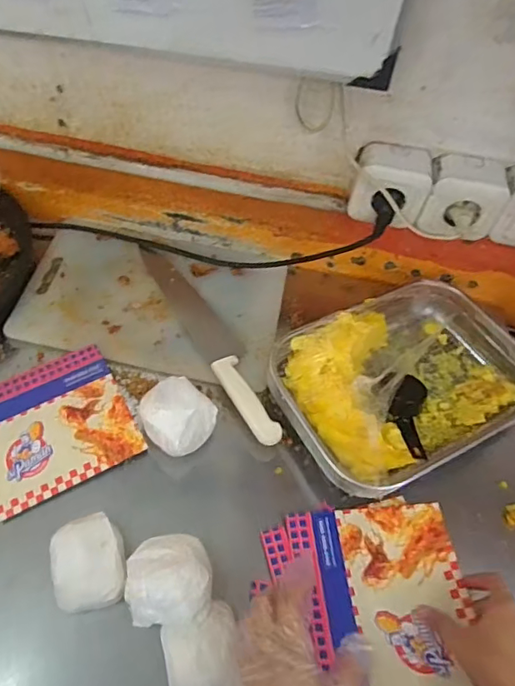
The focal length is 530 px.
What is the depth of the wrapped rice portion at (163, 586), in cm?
49.4
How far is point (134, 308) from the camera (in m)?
0.74
